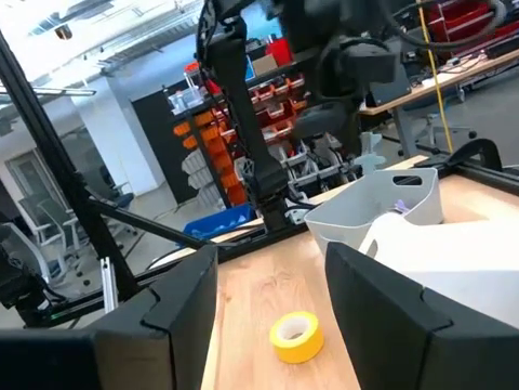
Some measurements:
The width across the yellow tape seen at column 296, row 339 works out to 0.059 metres.
